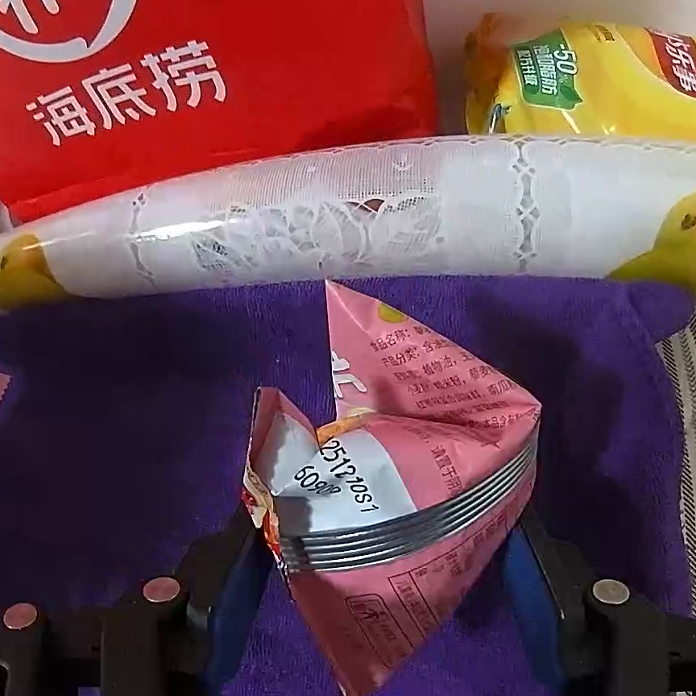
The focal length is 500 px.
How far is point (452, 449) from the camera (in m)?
0.089
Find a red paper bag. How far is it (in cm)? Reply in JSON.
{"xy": [101, 7], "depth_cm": 10.8}
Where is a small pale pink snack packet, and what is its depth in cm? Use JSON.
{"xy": [418, 473], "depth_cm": 8.6}
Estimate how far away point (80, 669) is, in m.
0.061
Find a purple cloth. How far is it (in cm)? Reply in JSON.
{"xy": [118, 432], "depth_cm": 17.6}
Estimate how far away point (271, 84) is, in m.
0.144
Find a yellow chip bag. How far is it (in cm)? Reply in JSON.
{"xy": [598, 80], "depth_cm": 16.5}
